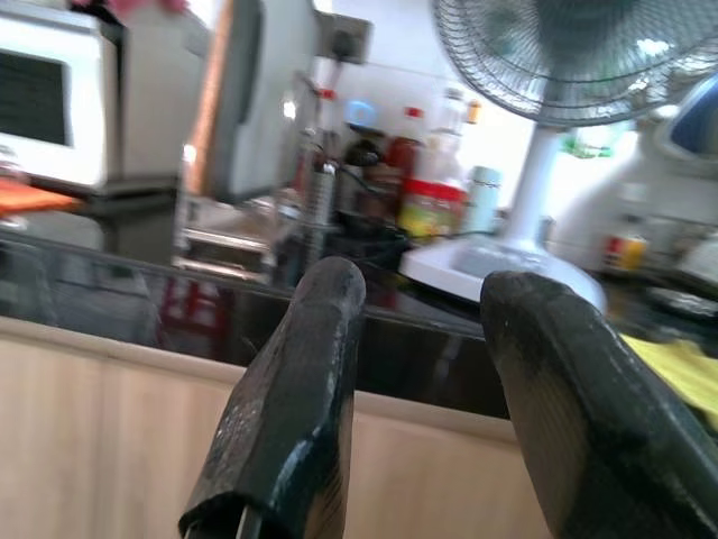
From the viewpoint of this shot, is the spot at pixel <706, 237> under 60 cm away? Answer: no
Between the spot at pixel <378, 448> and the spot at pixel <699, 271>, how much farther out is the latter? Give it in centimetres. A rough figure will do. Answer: about 32 cm
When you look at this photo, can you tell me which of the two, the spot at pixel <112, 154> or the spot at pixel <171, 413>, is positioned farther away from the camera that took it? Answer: the spot at pixel <112, 154>
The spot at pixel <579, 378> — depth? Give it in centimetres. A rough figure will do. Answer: about 6 cm
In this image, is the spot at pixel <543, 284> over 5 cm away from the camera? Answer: yes
